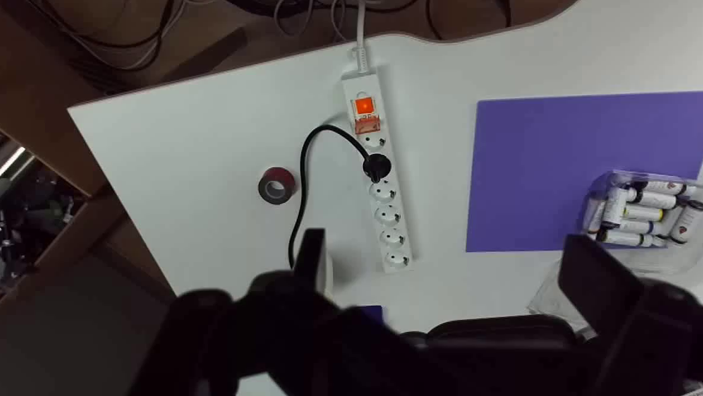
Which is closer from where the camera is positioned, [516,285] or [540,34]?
[540,34]

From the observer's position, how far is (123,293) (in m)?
1.589

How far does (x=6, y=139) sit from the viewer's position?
1.028 metres

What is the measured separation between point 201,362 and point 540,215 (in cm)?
67.8

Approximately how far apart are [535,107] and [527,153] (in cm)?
6.9

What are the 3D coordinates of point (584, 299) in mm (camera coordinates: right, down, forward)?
(76, 33, 142)

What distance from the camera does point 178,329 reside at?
0.097 meters

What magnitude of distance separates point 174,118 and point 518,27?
0.484 metres

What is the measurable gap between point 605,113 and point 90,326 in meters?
1.547

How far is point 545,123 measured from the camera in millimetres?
607

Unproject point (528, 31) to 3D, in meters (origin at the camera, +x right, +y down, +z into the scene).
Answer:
(0.225, -0.211, 0.550)

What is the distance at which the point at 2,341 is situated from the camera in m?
1.228

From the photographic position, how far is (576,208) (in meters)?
0.673

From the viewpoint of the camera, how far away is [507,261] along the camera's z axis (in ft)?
2.412

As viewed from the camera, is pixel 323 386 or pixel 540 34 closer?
pixel 323 386

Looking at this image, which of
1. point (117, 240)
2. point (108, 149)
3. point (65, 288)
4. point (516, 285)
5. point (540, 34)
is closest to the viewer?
point (540, 34)

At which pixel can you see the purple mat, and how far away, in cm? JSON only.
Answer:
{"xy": [530, 171], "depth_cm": 64.6}

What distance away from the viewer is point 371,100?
1.886ft
